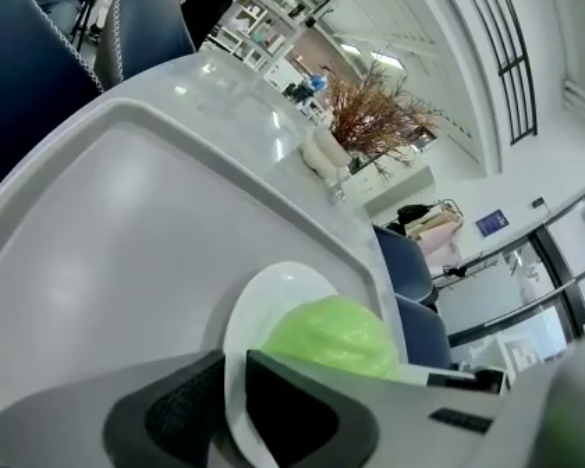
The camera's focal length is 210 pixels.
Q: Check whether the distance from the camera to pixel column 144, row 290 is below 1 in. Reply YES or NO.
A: NO
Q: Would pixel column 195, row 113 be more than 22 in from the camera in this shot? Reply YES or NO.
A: NO
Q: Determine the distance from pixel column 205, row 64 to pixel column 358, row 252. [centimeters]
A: 53 cm
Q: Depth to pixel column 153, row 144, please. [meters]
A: 0.13 m
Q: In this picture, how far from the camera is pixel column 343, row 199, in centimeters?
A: 56 cm
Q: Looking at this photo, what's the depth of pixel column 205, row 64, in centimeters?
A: 38 cm
